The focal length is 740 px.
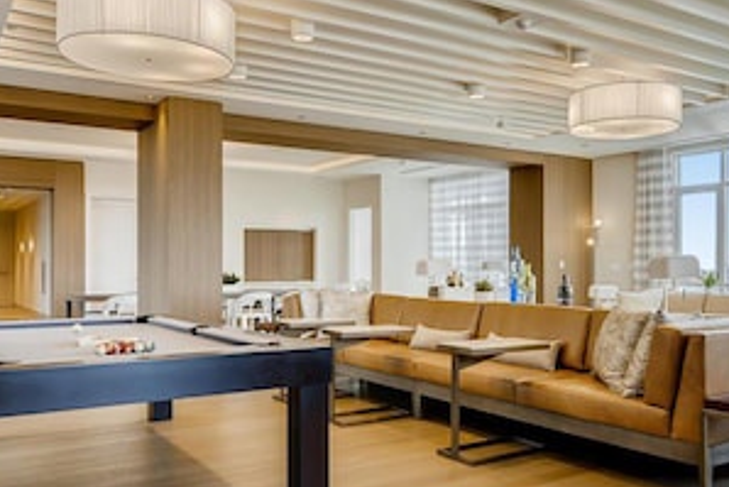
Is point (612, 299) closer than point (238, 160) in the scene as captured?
Yes

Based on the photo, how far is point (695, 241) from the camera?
1096 centimetres

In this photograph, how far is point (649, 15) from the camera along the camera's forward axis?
5472 millimetres

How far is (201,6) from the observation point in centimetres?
396

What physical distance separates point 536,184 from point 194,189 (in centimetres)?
607

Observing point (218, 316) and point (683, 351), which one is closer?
point (683, 351)

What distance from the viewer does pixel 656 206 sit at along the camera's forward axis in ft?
36.6

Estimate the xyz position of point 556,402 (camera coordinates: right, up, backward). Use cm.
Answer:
(121, -100, -457)

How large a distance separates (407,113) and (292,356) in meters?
5.91

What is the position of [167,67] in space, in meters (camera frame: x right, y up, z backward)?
(-1.14, 1.02, -4.38)

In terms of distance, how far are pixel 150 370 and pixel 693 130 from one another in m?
8.78

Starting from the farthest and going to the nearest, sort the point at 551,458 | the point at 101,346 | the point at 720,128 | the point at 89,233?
the point at 89,233
the point at 720,128
the point at 551,458
the point at 101,346

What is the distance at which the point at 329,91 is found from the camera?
8028 millimetres

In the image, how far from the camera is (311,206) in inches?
598

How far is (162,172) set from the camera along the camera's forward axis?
25.6 feet

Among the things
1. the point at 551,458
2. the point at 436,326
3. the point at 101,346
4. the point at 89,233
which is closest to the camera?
the point at 101,346

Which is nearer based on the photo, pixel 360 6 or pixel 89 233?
pixel 360 6

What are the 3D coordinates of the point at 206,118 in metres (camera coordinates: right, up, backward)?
(-1.65, 1.31, -7.92)

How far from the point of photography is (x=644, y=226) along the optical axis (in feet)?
37.0

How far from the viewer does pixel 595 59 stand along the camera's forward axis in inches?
268

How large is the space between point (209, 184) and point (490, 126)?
3839 mm

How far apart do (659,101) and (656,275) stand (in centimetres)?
316

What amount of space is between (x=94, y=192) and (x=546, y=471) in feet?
33.4
